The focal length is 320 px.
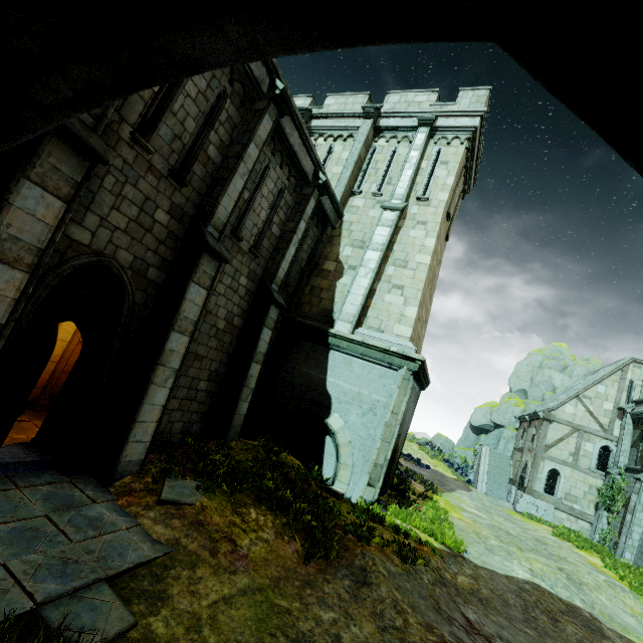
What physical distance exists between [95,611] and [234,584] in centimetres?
193

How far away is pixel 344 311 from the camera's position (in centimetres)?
1152

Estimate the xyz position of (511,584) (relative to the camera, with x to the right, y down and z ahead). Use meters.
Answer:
(5.36, 7.39, 9.05)

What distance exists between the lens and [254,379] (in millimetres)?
9969

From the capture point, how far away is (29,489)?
17.0 ft

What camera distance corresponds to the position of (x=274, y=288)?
418 inches

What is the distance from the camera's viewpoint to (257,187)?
9445 millimetres

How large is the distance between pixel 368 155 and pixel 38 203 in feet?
43.3

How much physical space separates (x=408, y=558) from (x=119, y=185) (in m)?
9.74

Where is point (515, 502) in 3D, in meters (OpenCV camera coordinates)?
(14.30, 13.34, 23.66)

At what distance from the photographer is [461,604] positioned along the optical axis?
6914 mm

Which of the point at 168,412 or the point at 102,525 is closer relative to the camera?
the point at 102,525

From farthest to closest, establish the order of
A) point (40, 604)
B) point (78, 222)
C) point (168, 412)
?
point (168, 412) → point (78, 222) → point (40, 604)

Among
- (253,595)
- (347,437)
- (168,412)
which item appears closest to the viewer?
(253,595)

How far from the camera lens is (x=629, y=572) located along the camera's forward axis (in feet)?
48.0

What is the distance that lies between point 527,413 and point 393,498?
2186cm

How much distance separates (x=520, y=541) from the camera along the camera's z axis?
43.4 feet

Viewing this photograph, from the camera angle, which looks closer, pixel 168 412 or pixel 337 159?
pixel 168 412

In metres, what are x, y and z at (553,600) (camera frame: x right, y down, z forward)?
(6.41, 7.72, 8.90)

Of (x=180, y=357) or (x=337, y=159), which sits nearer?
(x=180, y=357)

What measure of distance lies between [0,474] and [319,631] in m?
5.61

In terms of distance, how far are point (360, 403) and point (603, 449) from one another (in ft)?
127

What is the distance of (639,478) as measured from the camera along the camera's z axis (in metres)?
18.2
